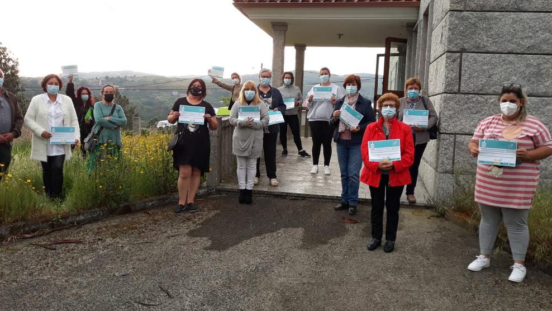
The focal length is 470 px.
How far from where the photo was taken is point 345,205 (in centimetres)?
677

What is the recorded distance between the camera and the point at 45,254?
15.9 feet

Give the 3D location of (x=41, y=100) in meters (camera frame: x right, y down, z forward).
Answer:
(-3.18, -0.74, 6.29)

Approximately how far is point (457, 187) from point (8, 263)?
567 cm

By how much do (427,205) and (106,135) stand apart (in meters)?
5.10

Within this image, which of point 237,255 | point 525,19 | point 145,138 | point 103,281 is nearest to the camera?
point 103,281

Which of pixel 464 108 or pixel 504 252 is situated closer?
pixel 504 252

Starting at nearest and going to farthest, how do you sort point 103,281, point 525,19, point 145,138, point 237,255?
point 103,281, point 237,255, point 525,19, point 145,138

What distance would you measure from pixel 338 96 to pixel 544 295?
4.94 m

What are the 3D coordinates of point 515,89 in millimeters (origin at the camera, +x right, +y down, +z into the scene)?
(2144, -594, 4294)

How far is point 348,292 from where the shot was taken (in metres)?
4.10

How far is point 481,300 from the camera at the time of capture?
402 cm

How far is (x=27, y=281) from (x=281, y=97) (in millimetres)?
5261

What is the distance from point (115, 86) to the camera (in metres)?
8.55

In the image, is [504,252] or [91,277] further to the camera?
[504,252]

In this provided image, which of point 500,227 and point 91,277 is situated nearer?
point 91,277

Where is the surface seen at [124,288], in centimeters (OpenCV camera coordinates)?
(-131, 115, 405)

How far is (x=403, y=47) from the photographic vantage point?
42.3 feet

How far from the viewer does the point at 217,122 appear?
662 centimetres

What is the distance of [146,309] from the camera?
12.0ft

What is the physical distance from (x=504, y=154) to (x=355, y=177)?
2.52 m

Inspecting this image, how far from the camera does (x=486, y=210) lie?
4623 mm

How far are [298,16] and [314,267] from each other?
843cm
